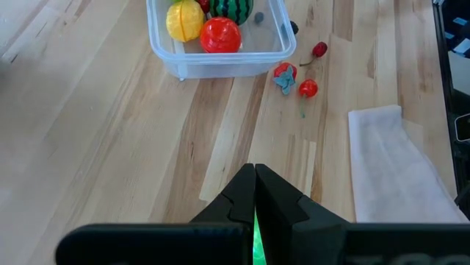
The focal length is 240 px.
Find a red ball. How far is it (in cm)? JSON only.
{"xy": [221, 35], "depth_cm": 30.2}
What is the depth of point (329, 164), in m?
0.313
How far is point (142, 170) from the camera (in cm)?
25.9
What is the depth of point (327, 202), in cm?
29.4
